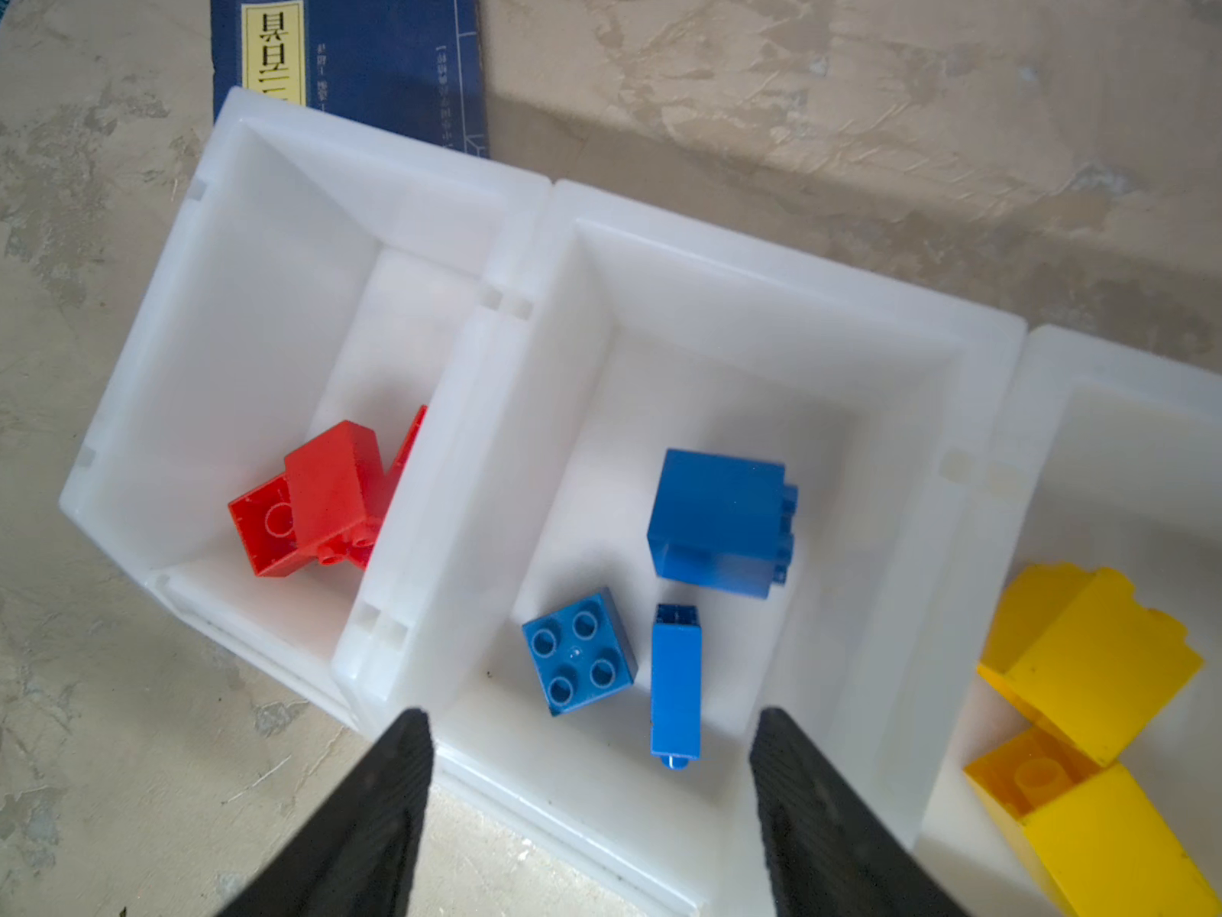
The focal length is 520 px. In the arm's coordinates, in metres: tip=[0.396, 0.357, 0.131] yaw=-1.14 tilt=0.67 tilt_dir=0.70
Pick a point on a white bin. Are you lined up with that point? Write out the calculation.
White bin: pixel (1163, 472)
Where the gripper would land if it went straight down: (644, 641)
Gap right in the picture ≈ 0.141 m
Gap up in the picture ≈ 0.051 m
Picture right, in the arm's axes = (cos(yaw), sin(yaw)) = (cos(-1.14), sin(-1.14)) = (0.418, -0.909)
Picture up, in the arm's axes = (-sin(yaw), cos(yaw)) = (0.909, 0.418)
Move = gap right × picture right + gap up × picture up = 0.141 × (0.418, -0.909) + 0.051 × (0.909, 0.418) = (0.105, -0.107) m
Goal = tip + move = (0.396, 0.357) + (0.105, -0.107) = (0.501, 0.250) m
Distance to move = √(0.105² + (-0.107)²) = 0.150 m
Lined up (within 0.02 m)? 0.150 ≥ 0.02, so no
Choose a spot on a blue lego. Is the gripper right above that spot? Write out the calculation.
Blue lego: pixel (720, 536)
Where the gripper would land if it went straight down: (644, 641)
Gap right in the picture ≈ 0.028 m
Gap up in the picture ≈ 0.037 m
Picture right, in the arm's axes = (cos(yaw), sin(yaw)) = (cos(-1.14), sin(-1.14)) = (0.418, -0.909)
Picture up, in the arm's axes = (-sin(yaw), cos(yaw)) = (0.909, 0.418)
Move = gap right × picture right + gap up × picture up = 0.028 × (0.418, -0.909) + 0.037 × (0.909, 0.418) = (0.045, -0.010) m
Goal = tip + move = (0.396, 0.357) + (0.045, -0.010) = (0.441, 0.347) m
Distance to move = √(0.045² + (-0.010)²) = 0.046 m
Lined up (within 0.02 m)? 0.046 ≥ 0.02, so no
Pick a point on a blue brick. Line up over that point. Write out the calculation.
Blue brick: pixel (674, 628)
Where the gripper would land if it went straight down: (644, 641)
Gap right in the picture ≈ 0.013 m
Gap up in the picture ≈ 0.008 m
Picture right, in the arm's axes = (cos(yaw), sin(yaw)) = (cos(-1.14), sin(-1.14)) = (0.418, -0.909)
Picture up, in the arm's axes = (-sin(yaw), cos(yaw)) = (0.909, 0.418)
Move = gap right × picture right + gap up × picture up = 0.013 × (0.418, -0.909) + 0.008 × (0.909, 0.418) = (0.013, -0.008) m
Goal = tip + move = (0.396, 0.357) + (0.013, -0.008) = (0.409, 0.349) m
Distance to move = √(0.013² + (-0.008)²) = 0.015 m
Lined up to begin with (within 0.02 m)? 0.015 < 0.02, so yes
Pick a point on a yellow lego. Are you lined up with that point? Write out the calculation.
Yellow lego: pixel (1087, 660)
Where the gripper would land if it went straight down: (644, 641)
Gap right in the picture ≈ 0.126 m
Gap up in the picture ≈ 0.004 m
Picture right, in the arm's axes = (cos(yaw), sin(yaw)) = (cos(-1.14), sin(-1.14)) = (0.418, -0.909)
Picture up, in the arm's axes = (-sin(yaw), cos(yaw)) = (0.909, 0.418)
Move = gap right × picture right + gap up × picture up = 0.126 × (0.418, -0.909) + 0.004 × (0.909, 0.418) = (0.056, -0.113) m
Goal = tip + move = (0.396, 0.357) + (0.056, -0.113) = (0.452, 0.244) m
Distance to move = √(0.056² + (-0.113)²) = 0.126 m
Lined up (within 0.02 m)? 0.126 ≥ 0.02, so no
